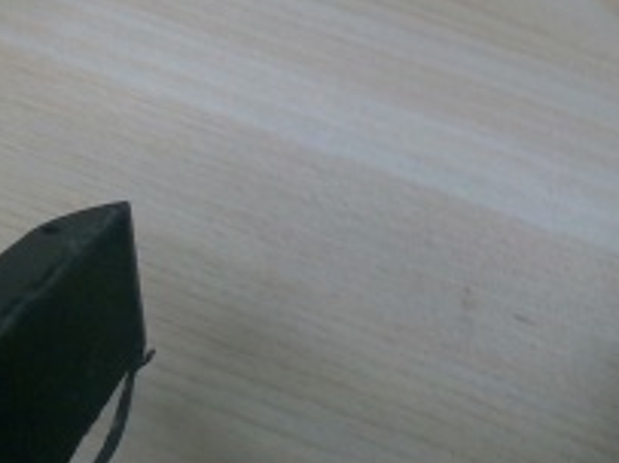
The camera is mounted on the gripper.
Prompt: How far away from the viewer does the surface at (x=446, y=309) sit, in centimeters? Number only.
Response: 11.3

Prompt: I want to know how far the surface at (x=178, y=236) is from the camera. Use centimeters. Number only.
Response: 12.2

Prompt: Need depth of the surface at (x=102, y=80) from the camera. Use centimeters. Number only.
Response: 13.8

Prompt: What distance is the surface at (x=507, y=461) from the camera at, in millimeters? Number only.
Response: 102

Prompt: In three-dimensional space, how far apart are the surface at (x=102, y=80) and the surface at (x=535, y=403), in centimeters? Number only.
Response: 10.3

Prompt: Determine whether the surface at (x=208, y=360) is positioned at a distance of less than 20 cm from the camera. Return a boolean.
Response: true

